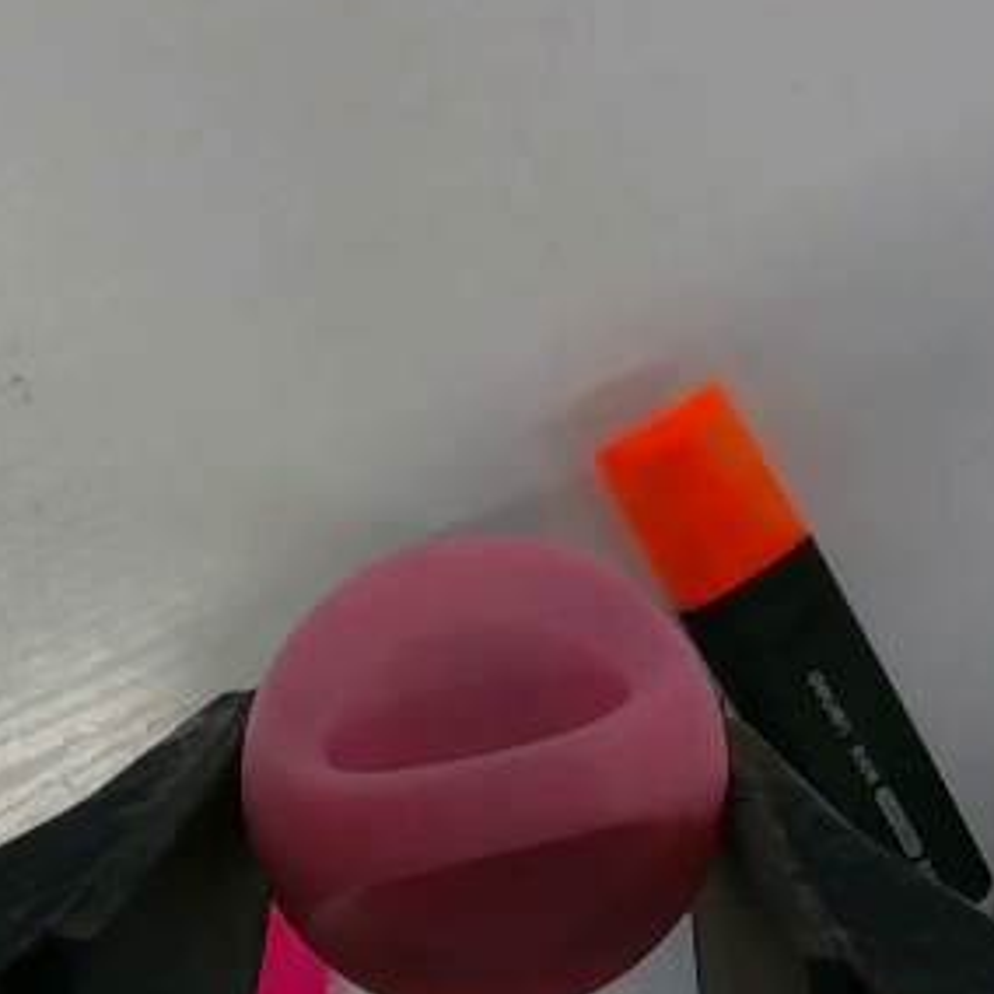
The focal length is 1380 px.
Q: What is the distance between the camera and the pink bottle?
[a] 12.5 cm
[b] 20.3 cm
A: a
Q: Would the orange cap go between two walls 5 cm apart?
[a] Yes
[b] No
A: a
